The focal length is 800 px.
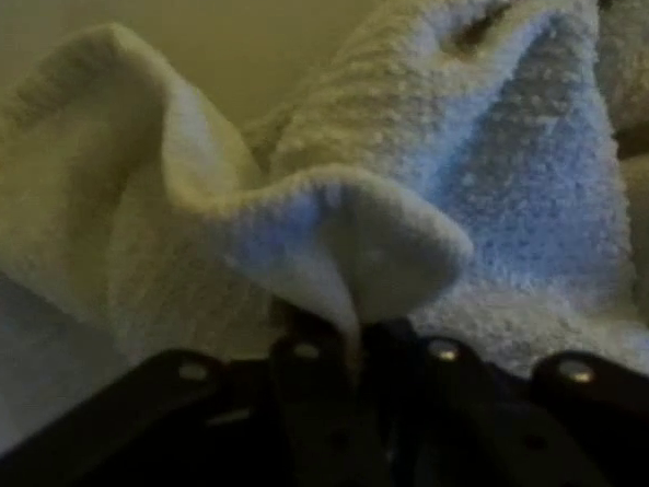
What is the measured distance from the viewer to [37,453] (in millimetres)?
98

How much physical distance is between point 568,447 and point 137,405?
55mm

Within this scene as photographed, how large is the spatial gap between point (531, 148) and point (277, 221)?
5.7cm

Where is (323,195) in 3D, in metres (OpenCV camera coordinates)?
(0.000, -0.008, 0.135)

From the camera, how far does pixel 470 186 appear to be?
6.49 inches

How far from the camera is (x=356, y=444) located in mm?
100

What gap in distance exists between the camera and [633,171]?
18.7 centimetres

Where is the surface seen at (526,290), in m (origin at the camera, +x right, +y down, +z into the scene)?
(0.040, 0.009, 0.174)

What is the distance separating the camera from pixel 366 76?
15.0 centimetres

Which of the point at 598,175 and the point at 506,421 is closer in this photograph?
the point at 506,421

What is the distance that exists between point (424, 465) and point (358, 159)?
52 mm

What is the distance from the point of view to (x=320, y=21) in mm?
206

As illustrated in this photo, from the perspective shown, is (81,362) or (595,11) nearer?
(595,11)

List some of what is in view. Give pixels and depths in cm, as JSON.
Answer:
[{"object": "grey-white towel", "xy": [531, 124], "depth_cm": 16.2}]

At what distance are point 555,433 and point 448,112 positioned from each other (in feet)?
0.210

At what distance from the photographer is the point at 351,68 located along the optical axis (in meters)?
0.152

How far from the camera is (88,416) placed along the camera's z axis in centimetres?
10.6

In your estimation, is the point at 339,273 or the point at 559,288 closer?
the point at 339,273
